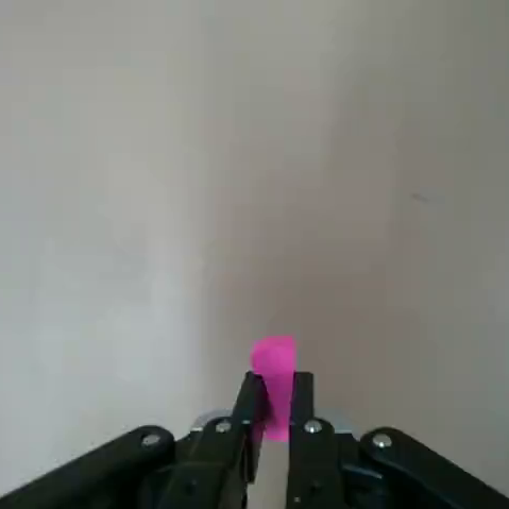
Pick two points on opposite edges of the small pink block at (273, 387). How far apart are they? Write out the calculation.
True size: about 3.9 cm
Edges: (273, 337), (273, 440)
Apparent size = 440 - 337 = 103 px
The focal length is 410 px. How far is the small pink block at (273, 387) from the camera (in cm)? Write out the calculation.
Distance = focal length * true size / apparent size = 410 * 3.9 / 103 = 15.5 cm
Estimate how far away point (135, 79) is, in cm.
23.8
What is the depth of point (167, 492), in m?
0.077
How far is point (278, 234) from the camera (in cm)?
24.5
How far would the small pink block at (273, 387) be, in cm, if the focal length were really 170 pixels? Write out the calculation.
Distance = focal length * true size / apparent size = 170 * 3.9 / 103 = 6.4 cm
